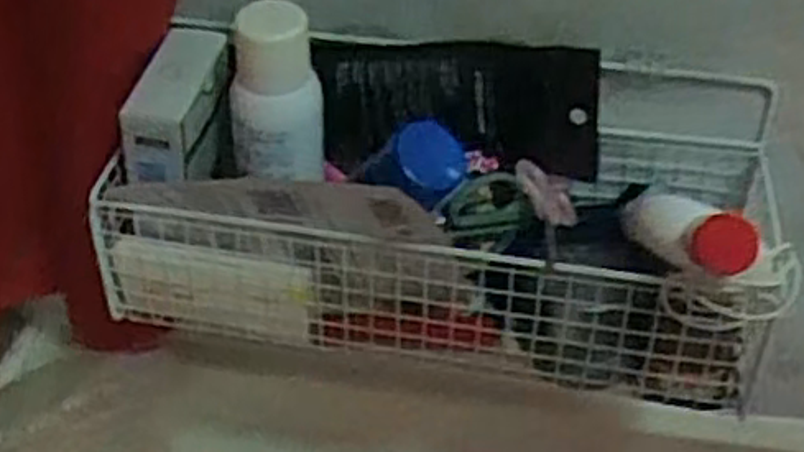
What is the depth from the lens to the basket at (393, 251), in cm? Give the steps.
Edge pixels: (98, 178), (795, 286)
Actual size across the view ≈ 34.5 cm
Size in pixels = sqrt((795 - 98)^2 + (286 - 178)^2) = 705 px
Focal length ≈ 1040 px
Distance = focal length * actual size / size in pixels = 1040 * 34.5 / 705 = 50.9 cm
